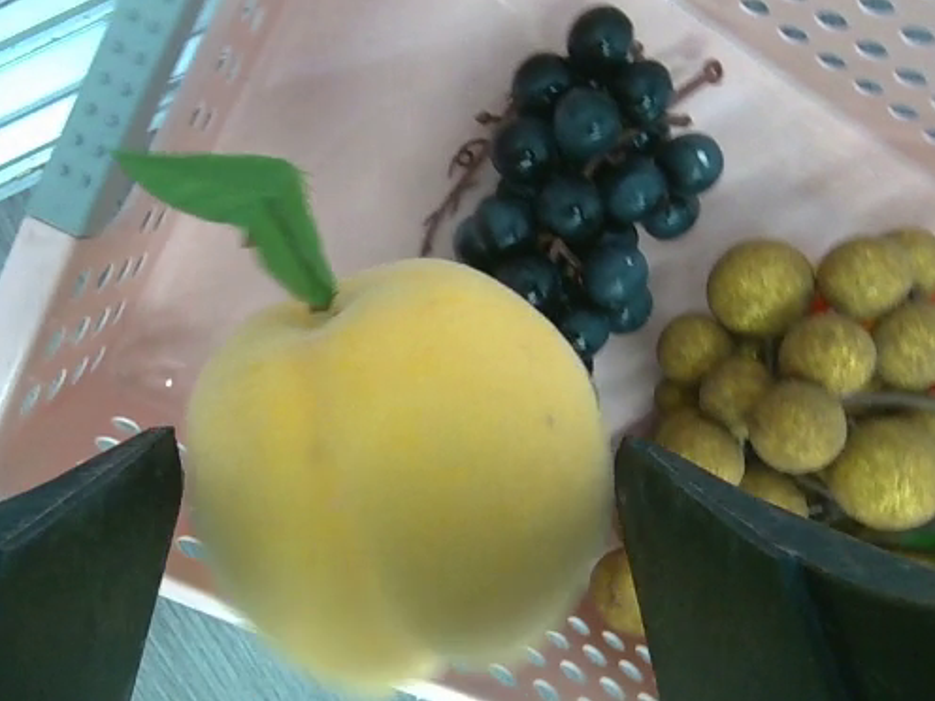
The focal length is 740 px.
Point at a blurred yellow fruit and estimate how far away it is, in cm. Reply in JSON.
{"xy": [398, 464], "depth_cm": 11.8}
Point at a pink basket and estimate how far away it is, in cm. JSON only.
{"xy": [127, 343], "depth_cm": 22.6}
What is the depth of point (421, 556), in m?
0.119
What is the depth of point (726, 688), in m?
0.098
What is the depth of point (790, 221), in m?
0.247
